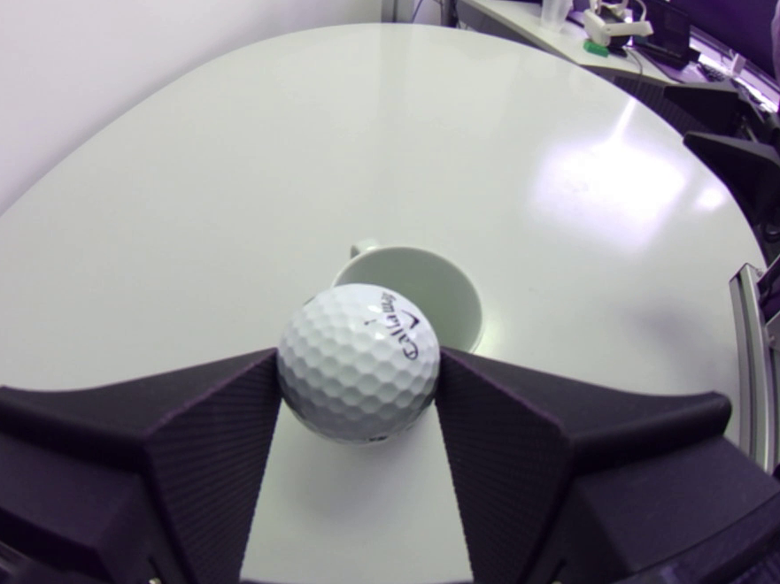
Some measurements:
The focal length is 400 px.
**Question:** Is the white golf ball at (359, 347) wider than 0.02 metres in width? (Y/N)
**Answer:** Y

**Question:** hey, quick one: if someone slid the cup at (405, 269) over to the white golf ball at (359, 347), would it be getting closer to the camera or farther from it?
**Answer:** Closer

